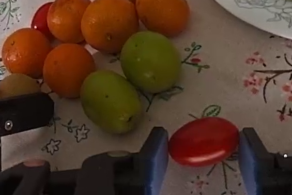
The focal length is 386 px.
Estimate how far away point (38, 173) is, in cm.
8.3
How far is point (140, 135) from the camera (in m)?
0.187
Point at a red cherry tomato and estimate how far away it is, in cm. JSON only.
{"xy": [205, 145], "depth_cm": 13.9}
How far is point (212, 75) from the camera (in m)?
0.199
